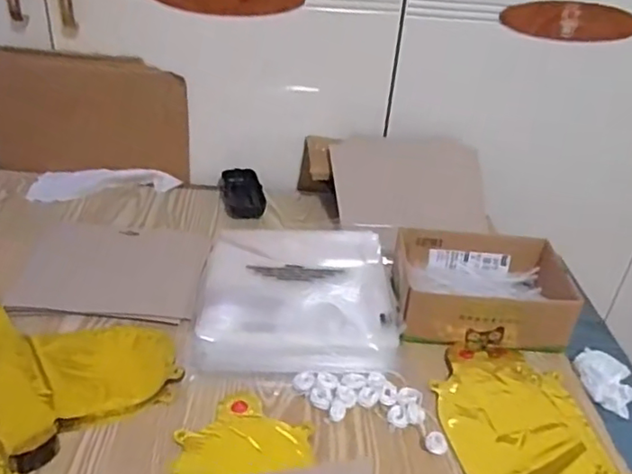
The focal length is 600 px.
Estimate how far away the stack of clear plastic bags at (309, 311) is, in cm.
68.5
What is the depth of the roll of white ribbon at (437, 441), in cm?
52.9
